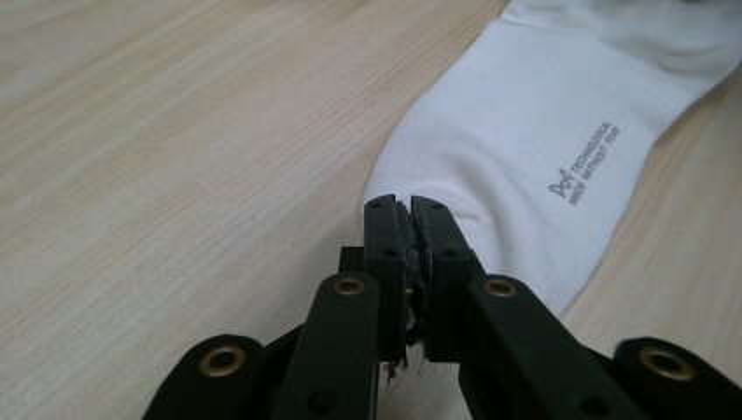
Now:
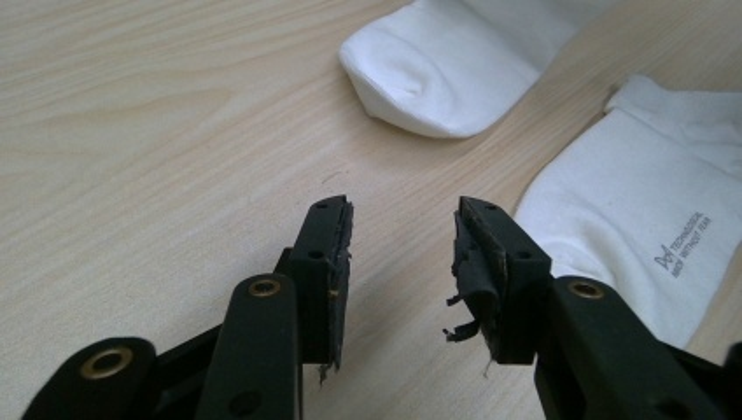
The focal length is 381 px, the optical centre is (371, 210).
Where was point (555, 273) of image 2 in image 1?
hidden
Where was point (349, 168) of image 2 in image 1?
[167, 140]
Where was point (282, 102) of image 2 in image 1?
[85, 72]
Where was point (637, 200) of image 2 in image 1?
[531, 120]
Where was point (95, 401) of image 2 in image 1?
on the gripper
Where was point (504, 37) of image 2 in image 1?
out of view
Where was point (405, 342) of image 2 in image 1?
hidden
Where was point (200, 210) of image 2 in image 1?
out of view
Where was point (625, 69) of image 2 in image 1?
out of view
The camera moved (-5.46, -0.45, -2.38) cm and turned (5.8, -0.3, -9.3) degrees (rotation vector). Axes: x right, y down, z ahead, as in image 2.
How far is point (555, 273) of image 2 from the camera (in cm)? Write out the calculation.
In image 1: hidden, so can't triangulate
Depth by eye ≈ 14.4 cm
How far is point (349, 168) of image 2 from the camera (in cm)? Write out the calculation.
In image 1: (167, 140)
Lens distortion: small
With the camera's turn undone = (167, 140) rotated by (-5.8, 0.3, 9.3) degrees = (184, 148)
Parallax in x = 184 − 349 = -165 px
Pixels from centre = 184 − 371 = -187 px
Depth = (focal length × move right − pixels from centre × move ahead) ÷ parallax = (381 × (-5.46) − (-187) × (-2.38)) ÷ (-165) = (-2080.26 − 445.06) ÷ (-165) = -2525.32 ÷ (-165) = 15.3 cm
